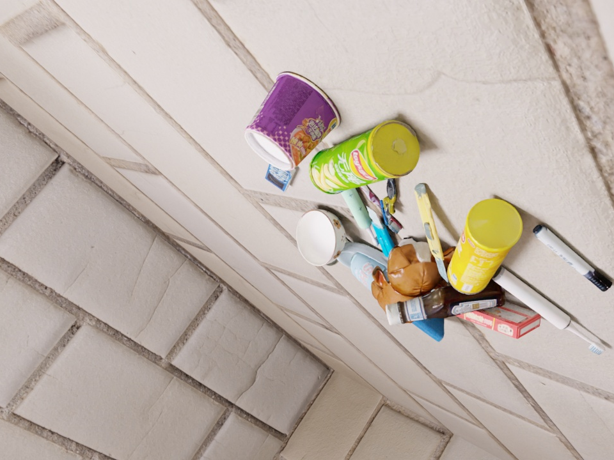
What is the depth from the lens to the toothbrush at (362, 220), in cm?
104.8
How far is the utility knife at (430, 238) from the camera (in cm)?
90.0
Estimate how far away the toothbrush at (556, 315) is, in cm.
93.3
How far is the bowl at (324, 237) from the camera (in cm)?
118.5
